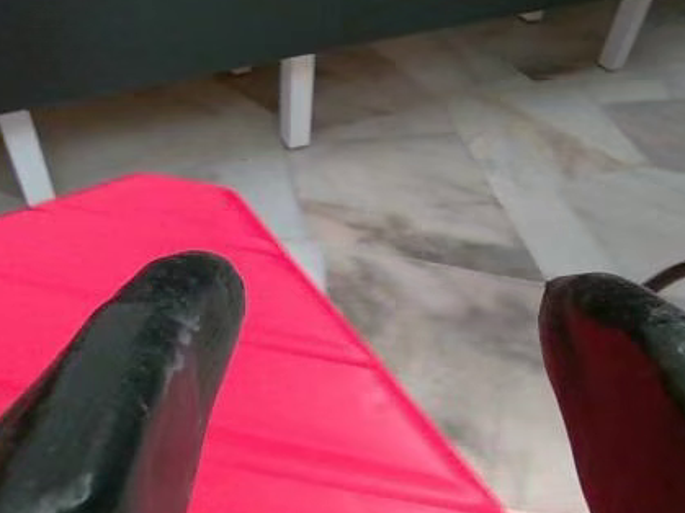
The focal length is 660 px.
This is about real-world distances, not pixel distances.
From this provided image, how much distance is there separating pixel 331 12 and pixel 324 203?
0.265 meters

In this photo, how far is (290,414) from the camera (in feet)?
0.753

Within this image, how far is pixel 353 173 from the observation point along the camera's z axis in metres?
1.011

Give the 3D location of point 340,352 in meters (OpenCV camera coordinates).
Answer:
(-0.001, 0.036, 0.251)

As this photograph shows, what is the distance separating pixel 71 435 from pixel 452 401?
2.369 ft

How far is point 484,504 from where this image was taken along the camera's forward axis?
0.702ft

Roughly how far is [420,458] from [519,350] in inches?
24.14

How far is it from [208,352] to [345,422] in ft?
0.516

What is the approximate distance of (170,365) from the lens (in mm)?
66

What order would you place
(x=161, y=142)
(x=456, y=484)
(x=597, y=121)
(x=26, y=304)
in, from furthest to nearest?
(x=597, y=121) → (x=161, y=142) → (x=26, y=304) → (x=456, y=484)

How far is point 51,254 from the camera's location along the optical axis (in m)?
0.275

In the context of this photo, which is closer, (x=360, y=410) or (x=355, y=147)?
(x=360, y=410)

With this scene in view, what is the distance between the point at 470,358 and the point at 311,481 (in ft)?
1.978

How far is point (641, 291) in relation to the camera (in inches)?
3.24

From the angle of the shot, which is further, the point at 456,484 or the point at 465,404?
the point at 465,404

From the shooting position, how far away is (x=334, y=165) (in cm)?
102.0

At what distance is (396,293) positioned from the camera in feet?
2.789

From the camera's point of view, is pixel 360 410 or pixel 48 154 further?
pixel 48 154

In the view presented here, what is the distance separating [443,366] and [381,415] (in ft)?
1.844

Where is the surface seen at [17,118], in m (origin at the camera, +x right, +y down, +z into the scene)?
(-0.392, -0.167, 0.791)

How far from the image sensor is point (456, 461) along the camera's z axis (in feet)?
0.741

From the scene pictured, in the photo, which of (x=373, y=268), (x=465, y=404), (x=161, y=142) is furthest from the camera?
(x=161, y=142)

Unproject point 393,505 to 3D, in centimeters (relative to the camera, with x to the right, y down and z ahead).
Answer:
(1.6, 7.9, 21.0)
